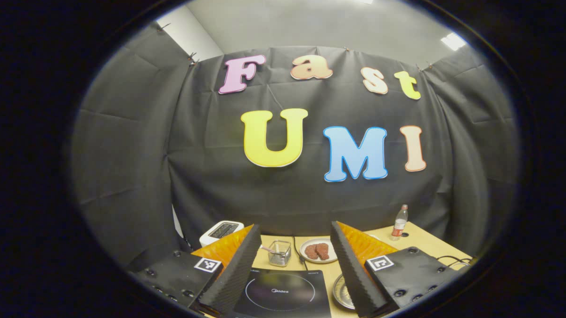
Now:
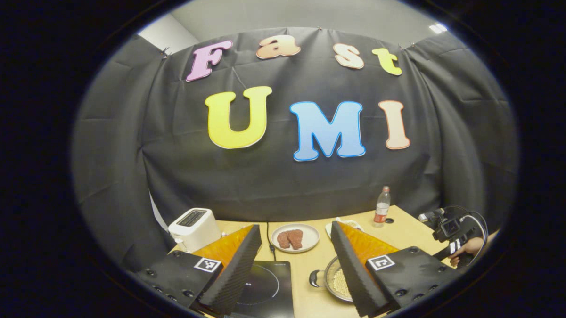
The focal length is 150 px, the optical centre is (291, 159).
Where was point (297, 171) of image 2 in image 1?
[326, 191]
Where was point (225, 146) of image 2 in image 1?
[261, 164]
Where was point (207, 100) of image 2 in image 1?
[243, 116]
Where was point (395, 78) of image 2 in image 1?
[414, 102]
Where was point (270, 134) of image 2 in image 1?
[304, 156]
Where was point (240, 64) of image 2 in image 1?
[274, 82]
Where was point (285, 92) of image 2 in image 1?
[319, 115]
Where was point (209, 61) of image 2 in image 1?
[243, 75]
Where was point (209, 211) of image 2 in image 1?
[241, 224]
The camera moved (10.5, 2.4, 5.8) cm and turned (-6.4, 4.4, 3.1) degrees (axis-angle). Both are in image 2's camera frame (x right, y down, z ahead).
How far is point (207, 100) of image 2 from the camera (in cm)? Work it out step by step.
Match in image 1: (243, 116)
Lens distortion: too large to triangulate
Depth: about 64.2 cm
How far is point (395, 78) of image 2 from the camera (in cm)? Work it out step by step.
Match in image 1: (414, 102)
Lens distortion: too large to triangulate
Depth: about 66.0 cm
